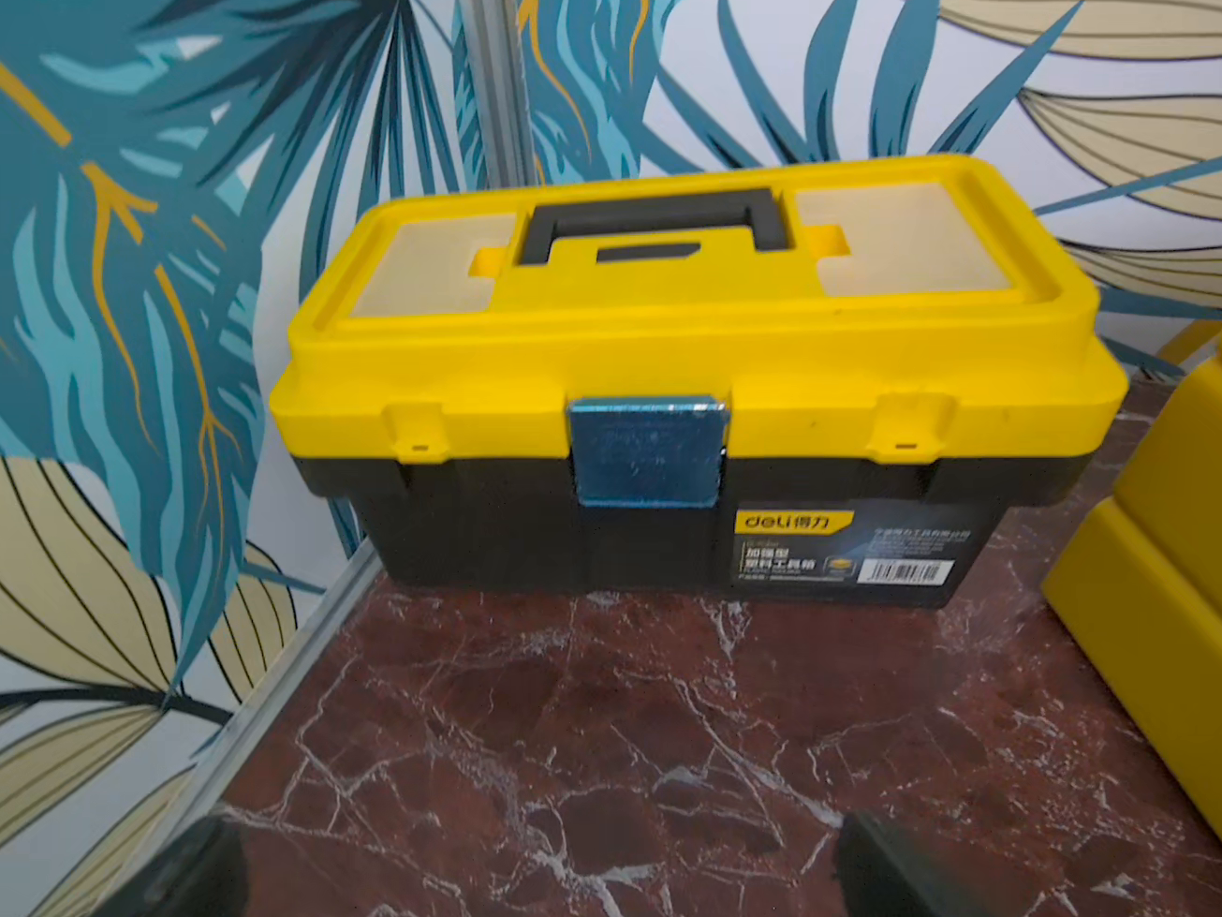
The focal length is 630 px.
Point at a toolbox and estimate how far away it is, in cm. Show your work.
Pixel: (748, 382)
Endpoints: (280, 432), (1119, 366)
Apparent size = sqrt((1119 - 280)^2 + (432 - 366)^2) = 842 px
Actual size ≈ 34.6 cm
Depth = focal length * actual size / apparent size = 630 * 34.6 / 842 = 25.9 cm
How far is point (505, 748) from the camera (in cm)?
33.2
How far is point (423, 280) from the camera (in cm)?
30.7
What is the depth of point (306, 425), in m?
0.290
